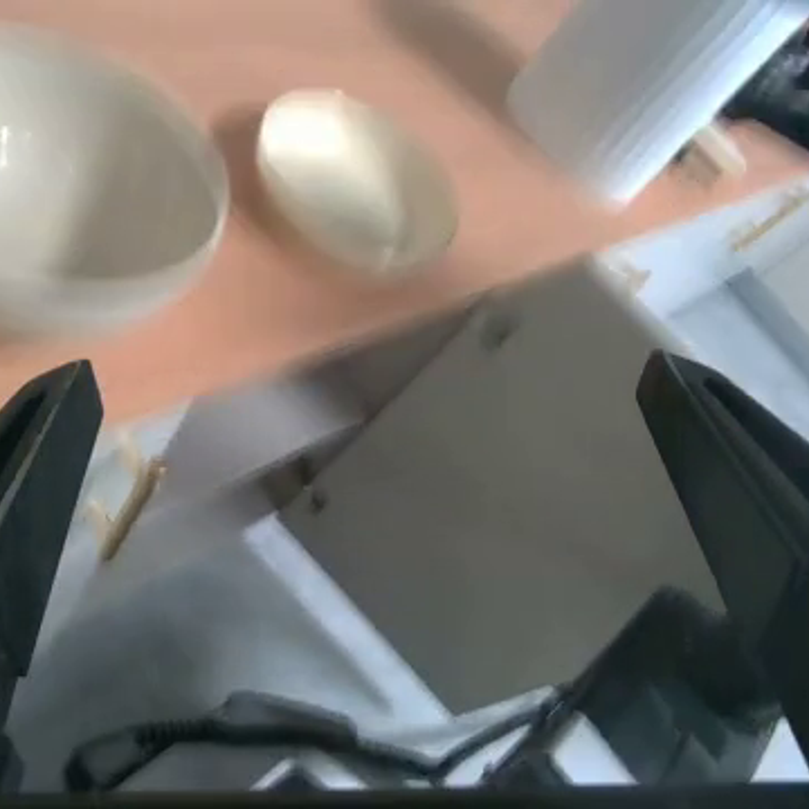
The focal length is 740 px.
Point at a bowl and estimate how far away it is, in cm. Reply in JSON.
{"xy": [353, 180], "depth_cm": 46.2}
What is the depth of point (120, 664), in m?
0.985
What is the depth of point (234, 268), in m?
0.366
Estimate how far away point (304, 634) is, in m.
1.129
